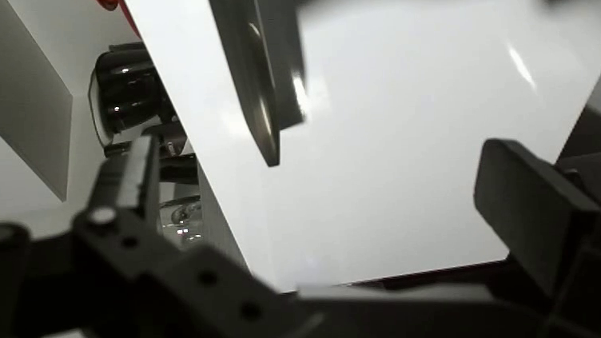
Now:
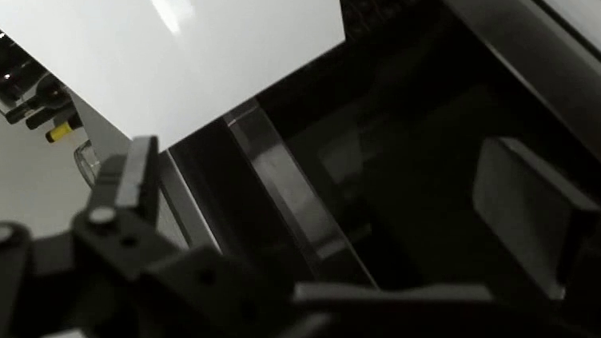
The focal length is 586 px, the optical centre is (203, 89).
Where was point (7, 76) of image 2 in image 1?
[117, 108]
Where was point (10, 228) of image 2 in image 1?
on the gripper
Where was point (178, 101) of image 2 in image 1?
[315, 256]
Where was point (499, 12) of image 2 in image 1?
out of view
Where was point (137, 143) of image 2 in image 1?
on the gripper
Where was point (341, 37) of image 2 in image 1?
[501, 251]
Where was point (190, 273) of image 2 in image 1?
on the gripper
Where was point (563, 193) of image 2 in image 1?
on the gripper
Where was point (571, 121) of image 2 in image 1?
out of view
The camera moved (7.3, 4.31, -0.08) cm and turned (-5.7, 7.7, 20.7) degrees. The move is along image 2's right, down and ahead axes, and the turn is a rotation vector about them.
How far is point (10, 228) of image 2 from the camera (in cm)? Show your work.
In image 1: it moves with the camera, so can't triangulate
Depth by eye ≈ 10.6 cm
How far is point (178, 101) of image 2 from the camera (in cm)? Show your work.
In image 1: (315, 256)
Lens distortion: small
Corrected for the turn = (315, 256) rotated by (5.7, -7.7, -20.7) degrees = (274, 159)
Disparity in x = 274 − 178 = 96 px
Pixels from centre = 274 − 203 = 71 px
Depth = (focal length × move right − pixels from centre × move ahead) / disparity = (586 × 7.3 − 71 × (-0.08)) / 96 = (4277.8 − (-5.68)) / 96 = 4283.48 / 96 = 44.6 cm
